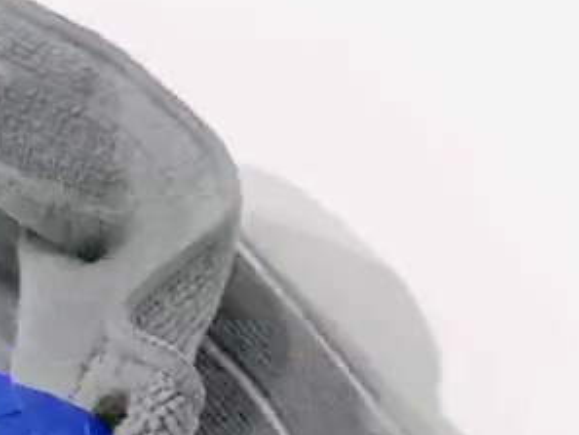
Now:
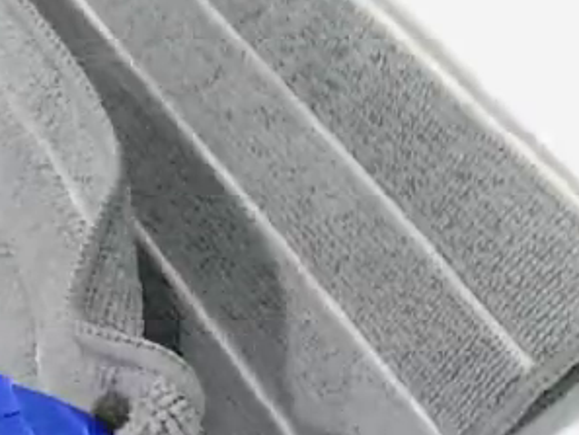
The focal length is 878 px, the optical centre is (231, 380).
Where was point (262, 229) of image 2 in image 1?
out of view
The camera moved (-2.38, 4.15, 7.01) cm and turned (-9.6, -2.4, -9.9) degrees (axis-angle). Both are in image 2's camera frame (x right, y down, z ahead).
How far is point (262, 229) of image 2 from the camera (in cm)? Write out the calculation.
In image 1: out of view, so can't triangulate
Depth by eye ~ 17.9 cm
